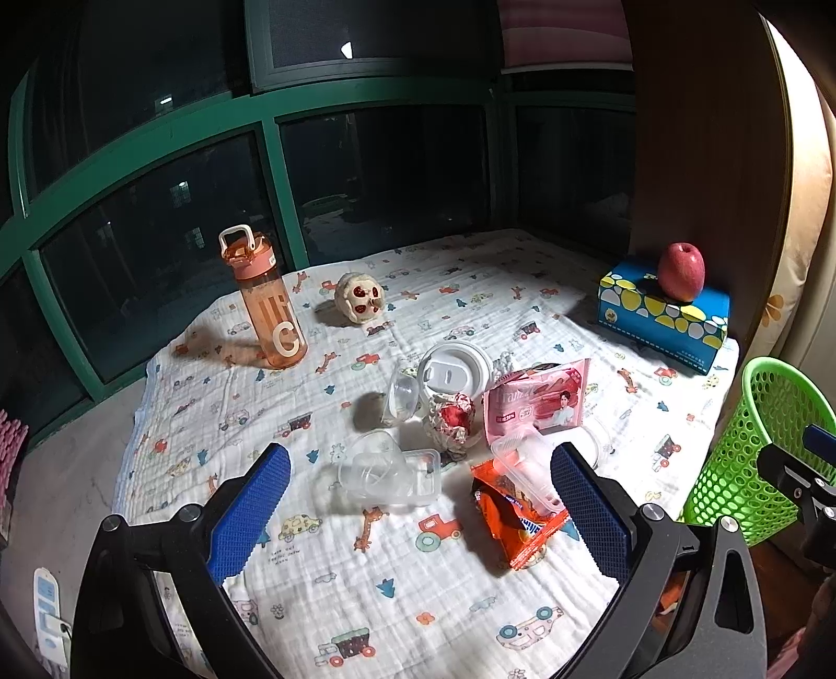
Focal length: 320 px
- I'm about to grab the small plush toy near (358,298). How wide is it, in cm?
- Around 9 centimetres
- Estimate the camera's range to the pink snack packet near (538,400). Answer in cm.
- Around 31 centimetres
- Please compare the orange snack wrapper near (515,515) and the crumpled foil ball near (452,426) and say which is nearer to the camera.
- The orange snack wrapper
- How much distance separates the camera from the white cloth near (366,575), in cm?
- Around 24 centimetres
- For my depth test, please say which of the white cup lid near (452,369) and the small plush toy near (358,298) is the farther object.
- The small plush toy
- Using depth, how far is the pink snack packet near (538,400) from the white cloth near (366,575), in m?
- Around 0.24 metres
